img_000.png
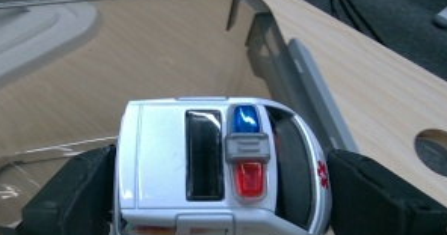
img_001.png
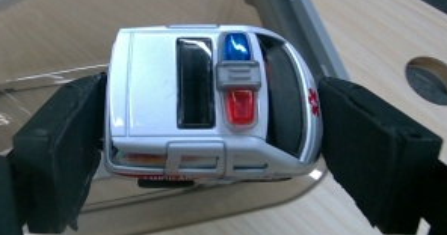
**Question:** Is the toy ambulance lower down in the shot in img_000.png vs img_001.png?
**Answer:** yes

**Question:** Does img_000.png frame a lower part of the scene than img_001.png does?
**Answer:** no

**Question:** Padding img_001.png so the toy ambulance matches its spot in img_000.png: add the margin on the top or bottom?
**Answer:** top

